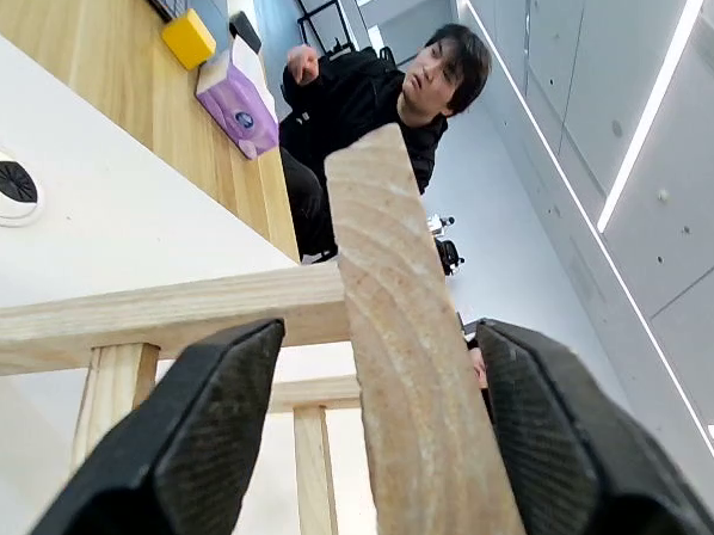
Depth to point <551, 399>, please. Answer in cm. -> 5.8 centimetres
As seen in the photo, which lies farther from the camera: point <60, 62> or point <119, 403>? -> point <60, 62>
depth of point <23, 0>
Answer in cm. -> 33.0 centimetres
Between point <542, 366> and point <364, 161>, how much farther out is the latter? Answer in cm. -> 4.8 centimetres
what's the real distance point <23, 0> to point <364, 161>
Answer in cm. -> 41.5 centimetres
